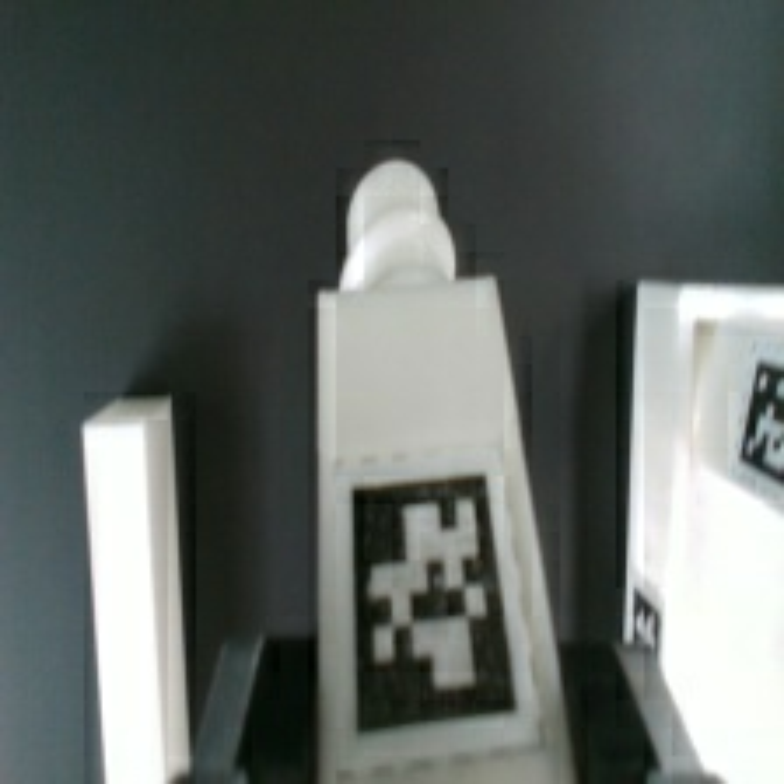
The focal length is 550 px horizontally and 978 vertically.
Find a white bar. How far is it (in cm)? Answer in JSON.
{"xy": [131, 579], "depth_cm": 19.6}
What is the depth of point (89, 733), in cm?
22.5
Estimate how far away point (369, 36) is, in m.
0.218
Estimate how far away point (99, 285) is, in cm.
21.5
